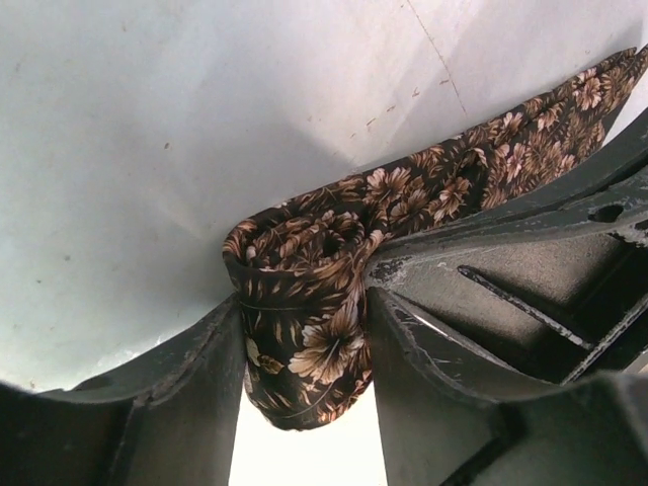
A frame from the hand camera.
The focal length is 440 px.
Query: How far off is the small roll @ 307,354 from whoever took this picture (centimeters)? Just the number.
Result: 12.5
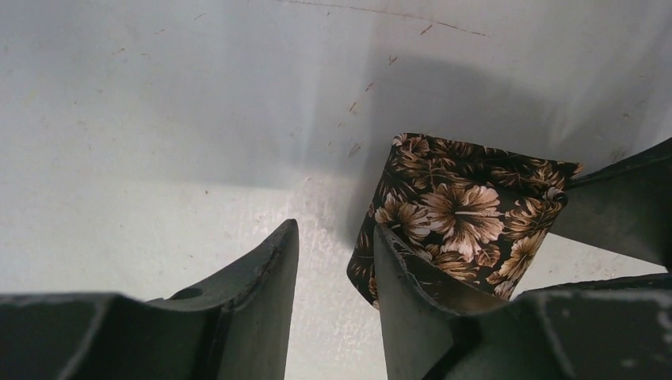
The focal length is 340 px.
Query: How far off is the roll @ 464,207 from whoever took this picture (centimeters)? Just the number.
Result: 13.4
